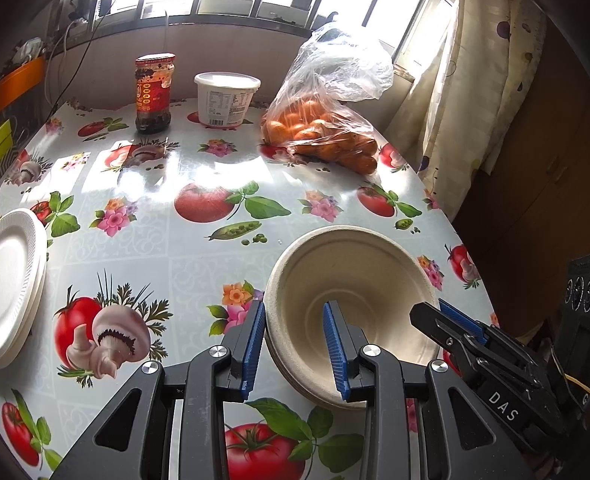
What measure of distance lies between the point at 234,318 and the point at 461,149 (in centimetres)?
58.2

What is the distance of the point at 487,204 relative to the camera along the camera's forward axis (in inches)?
27.03

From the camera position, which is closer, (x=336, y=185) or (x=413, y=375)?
(x=413, y=375)

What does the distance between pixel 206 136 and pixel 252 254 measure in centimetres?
23.9

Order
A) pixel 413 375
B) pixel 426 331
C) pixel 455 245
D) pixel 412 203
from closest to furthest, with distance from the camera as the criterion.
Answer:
pixel 413 375, pixel 426 331, pixel 455 245, pixel 412 203

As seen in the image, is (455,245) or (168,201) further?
(455,245)

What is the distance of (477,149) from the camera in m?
0.392

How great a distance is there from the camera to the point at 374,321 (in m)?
0.179

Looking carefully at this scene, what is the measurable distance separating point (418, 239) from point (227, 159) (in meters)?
0.306

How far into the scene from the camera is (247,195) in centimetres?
26.4

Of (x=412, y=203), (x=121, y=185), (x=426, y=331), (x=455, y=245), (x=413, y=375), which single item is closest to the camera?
(x=413, y=375)

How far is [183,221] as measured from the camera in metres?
0.214

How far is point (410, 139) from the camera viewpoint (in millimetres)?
608

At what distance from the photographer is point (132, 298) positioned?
0.151 meters

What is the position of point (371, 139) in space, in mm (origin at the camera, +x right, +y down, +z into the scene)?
(132, -176, 357)

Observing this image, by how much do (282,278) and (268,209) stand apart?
0.132m

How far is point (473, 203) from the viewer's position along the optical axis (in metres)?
0.748

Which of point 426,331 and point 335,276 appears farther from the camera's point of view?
point 335,276

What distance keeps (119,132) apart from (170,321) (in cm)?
36.4

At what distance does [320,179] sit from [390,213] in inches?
4.69

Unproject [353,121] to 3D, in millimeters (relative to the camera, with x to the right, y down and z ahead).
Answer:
(107, -215, 370)

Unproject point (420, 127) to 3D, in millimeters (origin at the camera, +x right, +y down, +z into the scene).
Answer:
(384, -346, 566)

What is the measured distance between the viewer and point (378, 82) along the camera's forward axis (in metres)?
0.235
